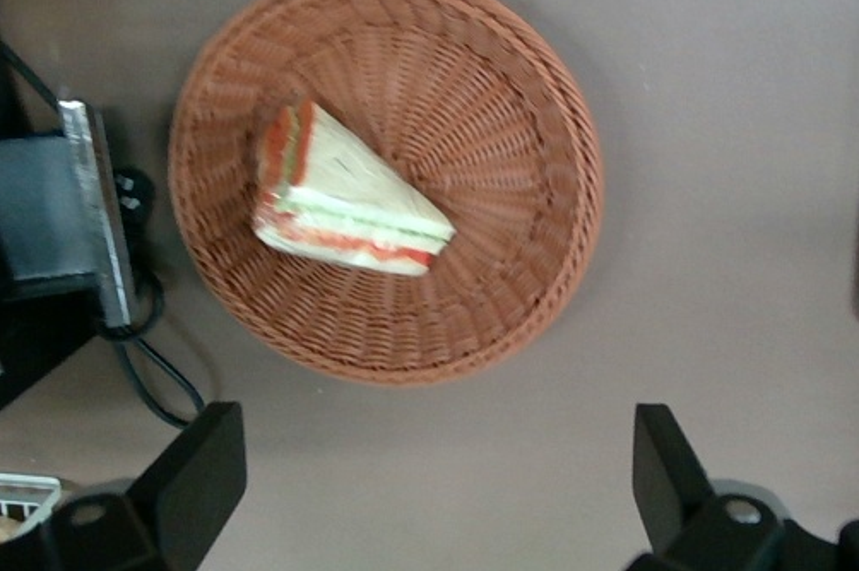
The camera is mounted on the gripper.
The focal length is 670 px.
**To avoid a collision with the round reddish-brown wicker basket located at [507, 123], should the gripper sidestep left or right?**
left

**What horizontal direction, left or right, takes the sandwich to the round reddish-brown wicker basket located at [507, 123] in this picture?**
right

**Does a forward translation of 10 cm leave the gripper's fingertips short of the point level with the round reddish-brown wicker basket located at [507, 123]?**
Yes.

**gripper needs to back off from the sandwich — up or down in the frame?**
down

